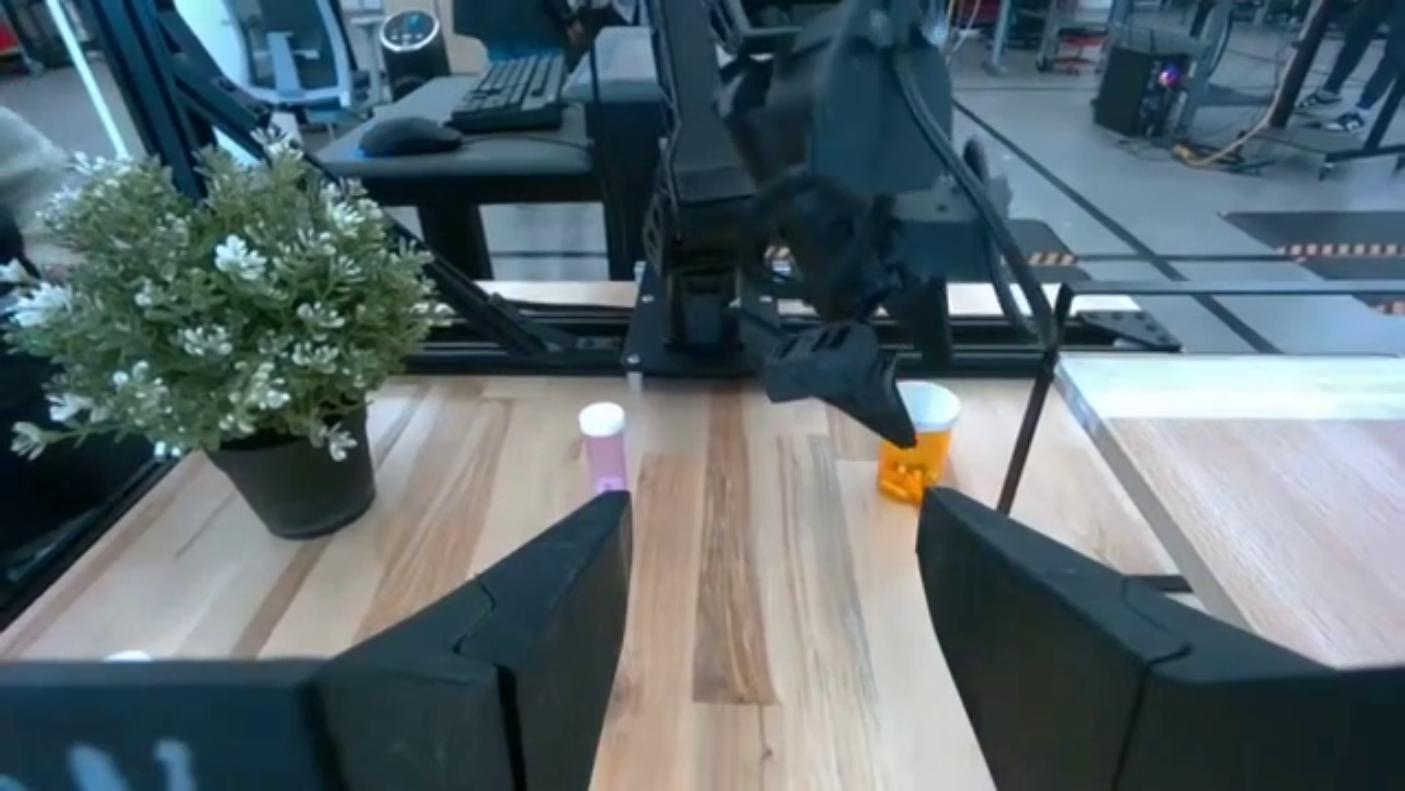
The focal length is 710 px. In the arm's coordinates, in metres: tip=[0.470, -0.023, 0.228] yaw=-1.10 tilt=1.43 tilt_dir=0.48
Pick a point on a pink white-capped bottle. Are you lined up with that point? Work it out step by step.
Pink white-capped bottle: at (602, 416)
Going straight down, the gripper lands: below the picture
Gap right in the picture ≈ -0.080 m
Gap up in the picture ≈ 0.280 m
Picture right, in the arm's axes = (cos(yaw), sin(yaw)) = (cos(-1.10), sin(-1.10)) = (0.454, -0.891)
Picture up, in the arm's axes = (-sin(yaw), cos(yaw)) = (0.891, 0.454)
Move = gap right × picture right + gap up × picture up = -0.080 × (0.454, -0.891) + 0.280 × (0.891, 0.454) = (0.213, 0.198) m
New position = tip + move = (0.470, -0.023) + (0.213, 0.198) = (0.683, 0.175) m
Distance to move = √(0.213² + 0.198²) = 0.291 m
Lined up (within 0.02 m)? 0.291 ≥ 0.02, so no
